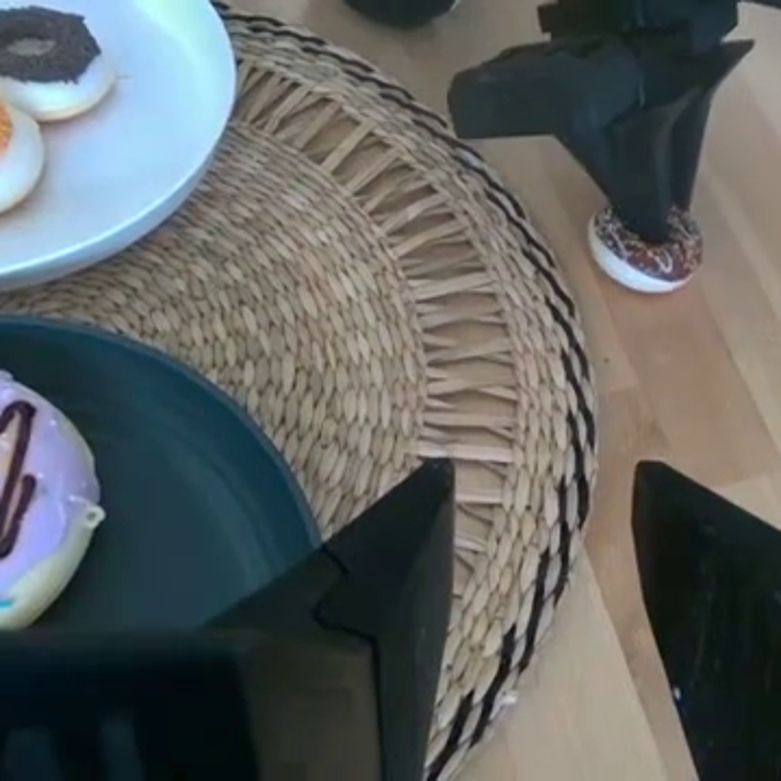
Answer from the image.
<question>So, are my fingers currently left of the white plate seen at (131, 150)? Yes or no?</question>
<answer>no</answer>
<question>Which sideways direction is toward the black plate seen at (209, 530) for the gripper, left or right?</question>
<answer>left</answer>
<question>If the gripper moves 10 inches forward, will its fingertips undershoot the white plate seen at (131, 150)? Yes or no?</question>
<answer>no</answer>
